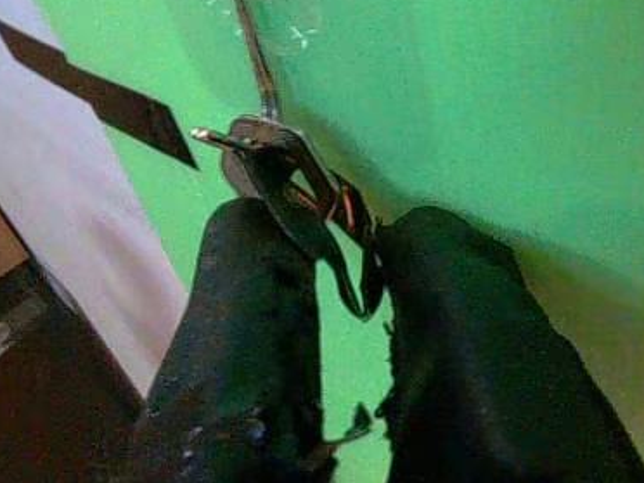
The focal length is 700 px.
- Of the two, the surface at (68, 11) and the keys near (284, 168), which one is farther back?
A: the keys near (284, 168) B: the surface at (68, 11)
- B
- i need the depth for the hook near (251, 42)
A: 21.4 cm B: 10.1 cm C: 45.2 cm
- B
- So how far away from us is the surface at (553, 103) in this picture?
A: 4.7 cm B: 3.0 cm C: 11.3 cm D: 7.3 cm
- D
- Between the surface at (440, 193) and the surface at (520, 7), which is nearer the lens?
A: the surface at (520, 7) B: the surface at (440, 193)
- A
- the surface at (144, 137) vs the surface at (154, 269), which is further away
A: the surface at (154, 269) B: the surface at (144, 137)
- A
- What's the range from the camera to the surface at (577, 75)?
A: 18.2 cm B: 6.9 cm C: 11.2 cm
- B
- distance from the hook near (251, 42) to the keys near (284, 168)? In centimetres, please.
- 1.9 cm.
